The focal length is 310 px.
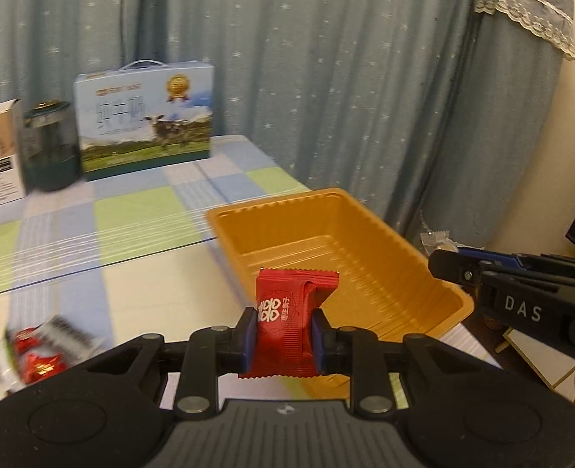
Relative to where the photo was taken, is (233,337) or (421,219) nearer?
(233,337)

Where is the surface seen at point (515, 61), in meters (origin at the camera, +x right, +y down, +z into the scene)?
(0.831, -0.633, 0.779)

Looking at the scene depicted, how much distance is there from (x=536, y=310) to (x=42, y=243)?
21.61 inches

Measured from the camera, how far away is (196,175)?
0.59 meters

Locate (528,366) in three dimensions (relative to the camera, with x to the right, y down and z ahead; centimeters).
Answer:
(114.0, 61.6, 104.1)

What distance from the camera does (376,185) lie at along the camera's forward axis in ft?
4.13

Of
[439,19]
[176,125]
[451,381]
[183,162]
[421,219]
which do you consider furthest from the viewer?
[421,219]

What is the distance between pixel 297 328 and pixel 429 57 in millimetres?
1204

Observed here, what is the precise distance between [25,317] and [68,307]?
0.06m

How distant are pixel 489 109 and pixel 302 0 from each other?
76.3cm

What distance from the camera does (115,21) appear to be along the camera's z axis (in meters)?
0.49

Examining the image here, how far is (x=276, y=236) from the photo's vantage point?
0.44 metres

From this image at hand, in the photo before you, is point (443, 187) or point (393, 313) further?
point (443, 187)

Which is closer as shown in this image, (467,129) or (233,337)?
(233,337)

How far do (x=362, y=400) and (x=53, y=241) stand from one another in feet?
1.62

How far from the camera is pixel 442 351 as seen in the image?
0.08 metres

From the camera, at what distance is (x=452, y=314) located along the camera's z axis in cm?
28.7

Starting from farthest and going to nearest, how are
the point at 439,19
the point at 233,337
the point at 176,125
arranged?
the point at 439,19
the point at 176,125
the point at 233,337

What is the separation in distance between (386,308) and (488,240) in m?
1.19

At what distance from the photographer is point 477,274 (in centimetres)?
14.4

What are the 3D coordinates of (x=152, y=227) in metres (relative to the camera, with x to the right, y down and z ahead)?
(-0.204, -0.010, 0.443)

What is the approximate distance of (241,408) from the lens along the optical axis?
0.06m

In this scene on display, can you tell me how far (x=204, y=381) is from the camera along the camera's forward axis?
6.8 centimetres
